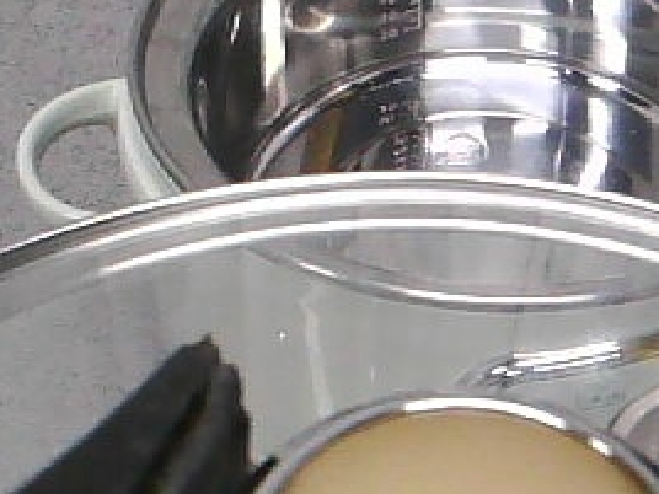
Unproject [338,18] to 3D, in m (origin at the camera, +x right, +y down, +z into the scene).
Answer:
(0.003, -0.089, 0.471)

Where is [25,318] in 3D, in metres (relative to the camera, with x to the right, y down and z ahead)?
(-0.047, 0.011, 0.198)

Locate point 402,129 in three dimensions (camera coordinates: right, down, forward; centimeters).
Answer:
(2.9, -4.8, 49.2)

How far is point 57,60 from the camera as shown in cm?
61.2

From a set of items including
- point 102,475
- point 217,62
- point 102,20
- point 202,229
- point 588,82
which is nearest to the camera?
point 102,475

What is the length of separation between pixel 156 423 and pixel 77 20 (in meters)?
0.559

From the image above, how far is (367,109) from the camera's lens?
1.602 feet

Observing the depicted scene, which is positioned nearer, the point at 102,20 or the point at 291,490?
the point at 291,490

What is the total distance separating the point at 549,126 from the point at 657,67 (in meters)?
0.051

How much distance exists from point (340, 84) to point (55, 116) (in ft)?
0.427

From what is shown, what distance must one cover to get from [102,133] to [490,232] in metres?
0.385

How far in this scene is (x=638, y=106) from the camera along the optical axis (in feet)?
1.524

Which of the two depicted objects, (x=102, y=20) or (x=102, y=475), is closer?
(x=102, y=475)

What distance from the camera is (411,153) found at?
1.619ft

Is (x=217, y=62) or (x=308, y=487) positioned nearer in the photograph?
(x=308, y=487)

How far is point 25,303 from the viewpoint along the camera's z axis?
0.199 m

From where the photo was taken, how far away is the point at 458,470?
10.3 cm

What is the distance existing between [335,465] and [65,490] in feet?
0.074

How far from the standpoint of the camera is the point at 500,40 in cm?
48.8

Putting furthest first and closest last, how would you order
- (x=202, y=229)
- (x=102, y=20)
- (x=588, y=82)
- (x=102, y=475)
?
(x=102, y=20), (x=588, y=82), (x=202, y=229), (x=102, y=475)

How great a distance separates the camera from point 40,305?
7.86 inches

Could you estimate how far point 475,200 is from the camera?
0.209 metres

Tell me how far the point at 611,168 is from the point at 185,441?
39.0 centimetres
